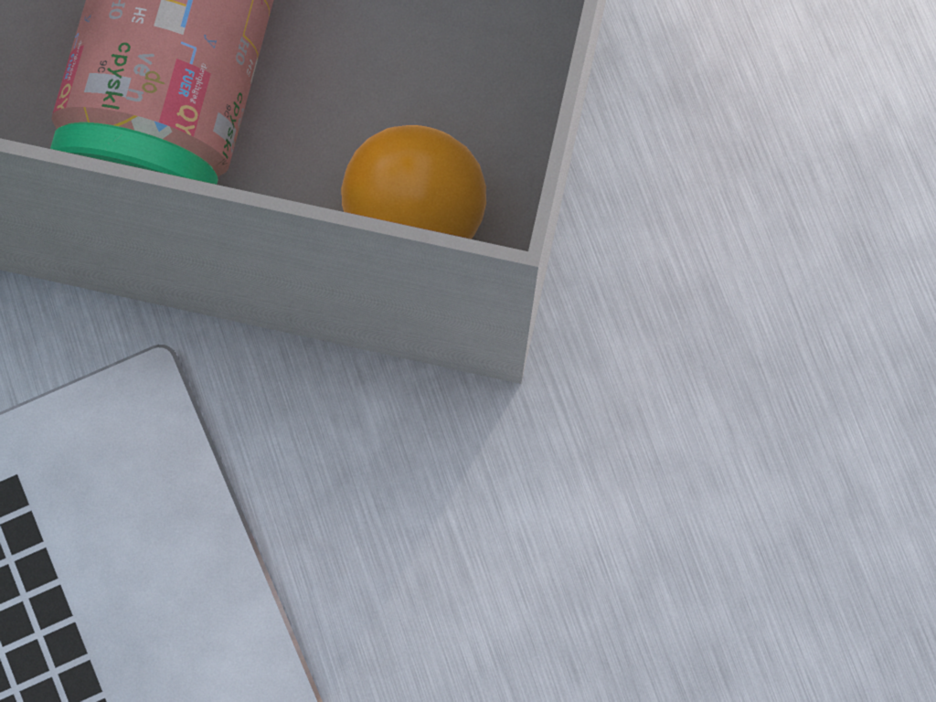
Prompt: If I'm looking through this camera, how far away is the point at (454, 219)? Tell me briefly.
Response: Maybe 724 millimetres.

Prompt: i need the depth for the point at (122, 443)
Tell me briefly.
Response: Around 751 millimetres.

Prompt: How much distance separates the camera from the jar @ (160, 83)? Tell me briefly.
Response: Estimated at 710 millimetres.

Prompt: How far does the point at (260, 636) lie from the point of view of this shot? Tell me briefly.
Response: Roughly 731 millimetres from the viewpoint.

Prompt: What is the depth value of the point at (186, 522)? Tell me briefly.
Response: About 743 millimetres.

